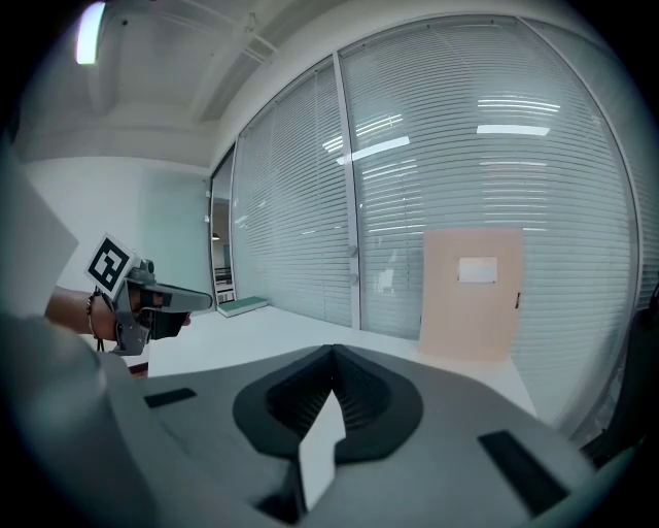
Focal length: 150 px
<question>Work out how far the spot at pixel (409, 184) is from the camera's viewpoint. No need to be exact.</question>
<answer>42 centimeters</answer>
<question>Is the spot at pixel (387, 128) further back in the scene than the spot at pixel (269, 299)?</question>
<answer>no</answer>
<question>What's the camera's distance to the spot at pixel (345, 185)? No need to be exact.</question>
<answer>54 centimeters</answer>
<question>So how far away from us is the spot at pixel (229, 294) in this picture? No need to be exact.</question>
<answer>191 centimeters</answer>
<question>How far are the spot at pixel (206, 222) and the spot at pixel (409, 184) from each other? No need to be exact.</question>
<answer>225 centimeters</answer>
